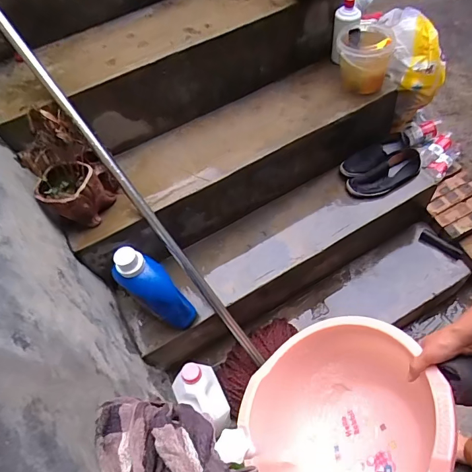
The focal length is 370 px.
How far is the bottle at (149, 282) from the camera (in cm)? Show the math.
Edges: (113, 253), (195, 321)
Real size: about 25.7 cm
Size in the image = sqrt((195 - 113)^2 + (321 - 253)^2) = 107 px
Distance from the camera = focal length * real size / size in the image = 370 * 25.7 / 107 = 88.9 cm
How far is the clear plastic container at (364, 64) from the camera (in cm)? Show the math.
Edges: (365, 26), (364, 95)
Real size: about 20.8 cm
Size in the image = sqrt((365 - 364)^2 + (95 - 26)^2) = 69 px
Distance from the camera = focal length * real size / size in the image = 370 * 20.8 / 69 = 111.5 cm
